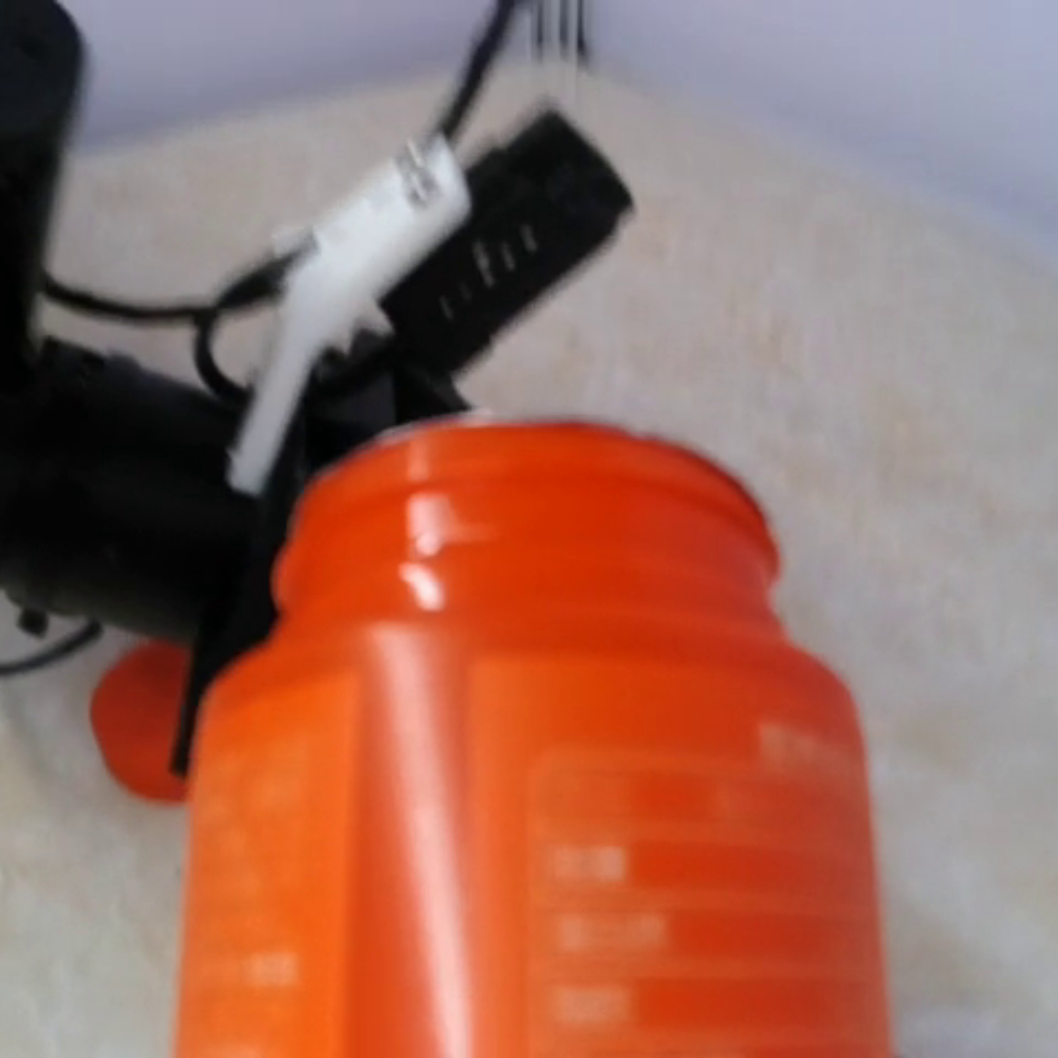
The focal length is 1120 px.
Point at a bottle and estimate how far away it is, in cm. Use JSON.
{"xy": [527, 794], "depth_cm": 5.9}
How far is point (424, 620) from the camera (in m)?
0.066
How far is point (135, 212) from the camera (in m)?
0.633
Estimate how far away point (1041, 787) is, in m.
0.307
